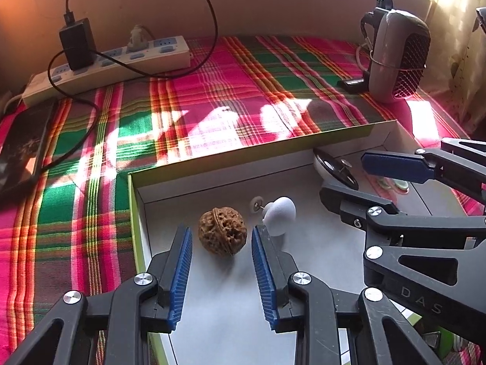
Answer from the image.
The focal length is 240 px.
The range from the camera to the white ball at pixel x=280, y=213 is 14.0 cm.
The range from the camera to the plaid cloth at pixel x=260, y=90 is 27.1 cm.
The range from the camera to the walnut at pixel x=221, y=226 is 13.3 cm.
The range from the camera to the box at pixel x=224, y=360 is 10.4 cm.
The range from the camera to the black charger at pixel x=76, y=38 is 24.3 cm.
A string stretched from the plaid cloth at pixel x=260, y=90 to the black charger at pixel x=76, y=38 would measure 25.4 cm.
